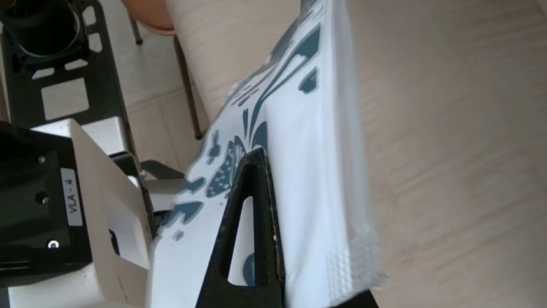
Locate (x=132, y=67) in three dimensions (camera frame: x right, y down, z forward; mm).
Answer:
(-494, -299, 1400)

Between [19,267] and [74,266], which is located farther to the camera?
[74,266]

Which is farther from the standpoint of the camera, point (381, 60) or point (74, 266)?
point (381, 60)

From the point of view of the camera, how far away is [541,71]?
0.441m

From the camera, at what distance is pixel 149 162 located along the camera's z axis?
1001mm

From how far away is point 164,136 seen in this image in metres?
1.298

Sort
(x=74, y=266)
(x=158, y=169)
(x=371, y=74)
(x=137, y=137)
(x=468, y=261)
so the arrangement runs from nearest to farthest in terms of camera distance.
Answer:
(x=74, y=266), (x=468, y=261), (x=371, y=74), (x=158, y=169), (x=137, y=137)

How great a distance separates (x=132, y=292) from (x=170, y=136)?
101.4 cm

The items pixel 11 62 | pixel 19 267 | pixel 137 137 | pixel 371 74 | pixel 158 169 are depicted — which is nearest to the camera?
pixel 19 267

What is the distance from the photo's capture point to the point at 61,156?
26.6 cm

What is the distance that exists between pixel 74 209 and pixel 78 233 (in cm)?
1.6

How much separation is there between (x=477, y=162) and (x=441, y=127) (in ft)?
0.154

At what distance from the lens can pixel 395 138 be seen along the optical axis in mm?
412

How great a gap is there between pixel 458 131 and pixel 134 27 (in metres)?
1.301

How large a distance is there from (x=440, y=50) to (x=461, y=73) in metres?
0.032

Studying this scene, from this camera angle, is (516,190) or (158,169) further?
(158,169)

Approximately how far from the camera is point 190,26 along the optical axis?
1.538 feet

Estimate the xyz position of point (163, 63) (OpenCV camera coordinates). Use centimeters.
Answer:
(-38.3, -31.2, 140.2)

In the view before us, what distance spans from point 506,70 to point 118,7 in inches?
55.70

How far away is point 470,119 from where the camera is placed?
0.420 m

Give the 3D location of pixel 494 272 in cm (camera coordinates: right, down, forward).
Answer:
(19.0, 10.3, 36.7)

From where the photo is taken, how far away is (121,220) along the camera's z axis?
43.2 cm

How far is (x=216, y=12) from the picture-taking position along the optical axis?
0.467 m
